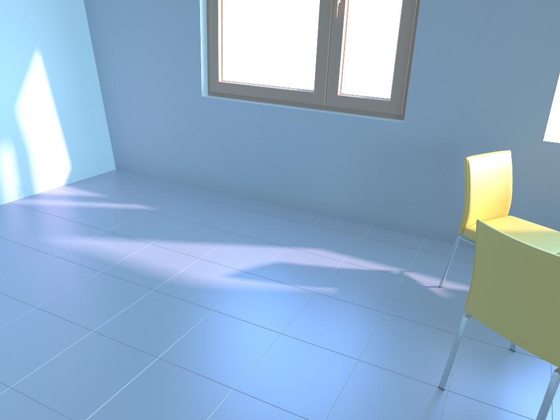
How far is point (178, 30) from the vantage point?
3.44 meters

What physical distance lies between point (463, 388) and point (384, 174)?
1536 mm

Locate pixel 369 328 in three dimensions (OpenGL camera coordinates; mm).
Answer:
(401, -531, -2175)

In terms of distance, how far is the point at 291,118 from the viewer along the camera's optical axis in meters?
3.26

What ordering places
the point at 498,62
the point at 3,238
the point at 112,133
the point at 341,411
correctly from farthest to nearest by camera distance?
the point at 112,133 > the point at 3,238 > the point at 498,62 > the point at 341,411

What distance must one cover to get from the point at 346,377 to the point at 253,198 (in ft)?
6.36

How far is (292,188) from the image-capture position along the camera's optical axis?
3.43 meters

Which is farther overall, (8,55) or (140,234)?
(8,55)

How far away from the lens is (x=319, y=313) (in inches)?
89.3

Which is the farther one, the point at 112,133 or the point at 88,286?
the point at 112,133

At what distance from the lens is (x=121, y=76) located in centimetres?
381

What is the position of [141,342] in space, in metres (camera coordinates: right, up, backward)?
(-0.58, -0.55, -2.02)

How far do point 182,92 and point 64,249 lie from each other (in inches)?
57.6

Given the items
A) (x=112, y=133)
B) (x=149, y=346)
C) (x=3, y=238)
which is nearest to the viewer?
(x=149, y=346)

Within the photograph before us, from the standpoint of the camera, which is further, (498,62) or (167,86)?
(167,86)

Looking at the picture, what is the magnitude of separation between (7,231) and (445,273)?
2.56 m

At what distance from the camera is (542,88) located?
2.55 meters

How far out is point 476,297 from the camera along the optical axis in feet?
5.51

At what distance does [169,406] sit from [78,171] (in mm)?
2639

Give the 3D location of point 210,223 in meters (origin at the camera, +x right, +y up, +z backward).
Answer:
(-0.46, -0.09, -3.18)

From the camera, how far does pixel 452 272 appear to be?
2.70m

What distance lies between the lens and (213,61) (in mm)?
3455

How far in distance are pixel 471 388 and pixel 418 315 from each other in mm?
487
